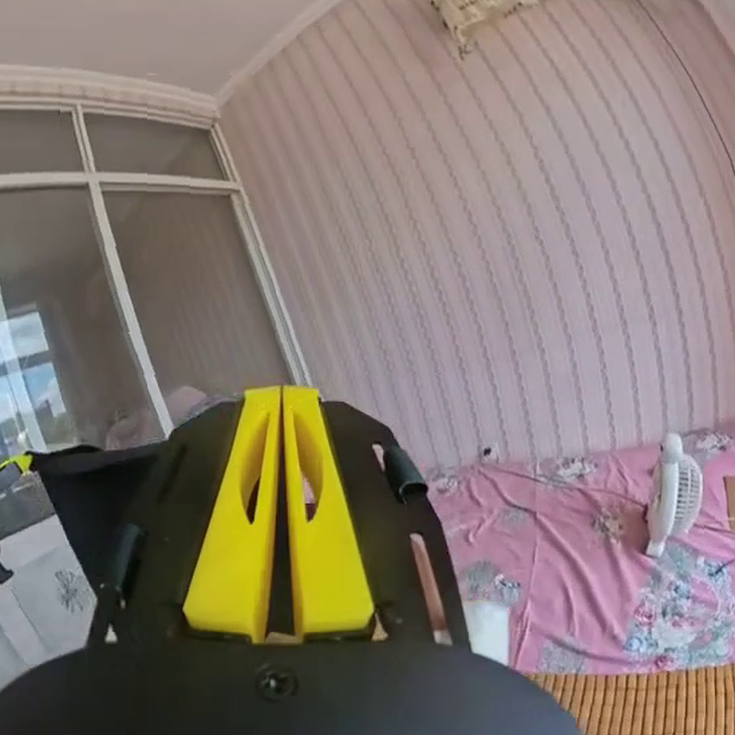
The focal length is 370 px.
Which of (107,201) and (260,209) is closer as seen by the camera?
(107,201)

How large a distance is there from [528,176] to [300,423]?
5.366ft

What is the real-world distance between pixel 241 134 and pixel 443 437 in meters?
1.944

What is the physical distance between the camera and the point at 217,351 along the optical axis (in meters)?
1.667

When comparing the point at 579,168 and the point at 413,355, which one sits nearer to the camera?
the point at 579,168

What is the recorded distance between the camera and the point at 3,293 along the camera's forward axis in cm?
91.0

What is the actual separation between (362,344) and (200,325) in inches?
31.23

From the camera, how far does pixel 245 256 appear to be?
6.284 ft

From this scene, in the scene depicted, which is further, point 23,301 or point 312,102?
point 312,102

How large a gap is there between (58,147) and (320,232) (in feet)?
4.271

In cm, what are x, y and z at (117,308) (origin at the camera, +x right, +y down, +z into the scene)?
(-100.9, -25.9, 129.5)

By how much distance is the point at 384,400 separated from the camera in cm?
189.6

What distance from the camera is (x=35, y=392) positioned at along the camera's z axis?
3.155 ft

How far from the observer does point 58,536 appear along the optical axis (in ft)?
2.703

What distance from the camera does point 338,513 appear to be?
0.074 metres

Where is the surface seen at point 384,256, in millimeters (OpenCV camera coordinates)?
(91, -508, 1708)

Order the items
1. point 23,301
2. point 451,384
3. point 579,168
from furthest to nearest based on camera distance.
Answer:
point 451,384
point 579,168
point 23,301

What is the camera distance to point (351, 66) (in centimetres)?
148.1

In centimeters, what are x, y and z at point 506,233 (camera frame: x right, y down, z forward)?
(58.6, -54.0, 147.4)

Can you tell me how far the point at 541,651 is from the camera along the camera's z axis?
681mm

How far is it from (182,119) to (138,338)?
1.279 m

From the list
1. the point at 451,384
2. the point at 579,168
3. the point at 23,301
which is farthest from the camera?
the point at 451,384

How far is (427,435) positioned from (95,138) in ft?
7.011
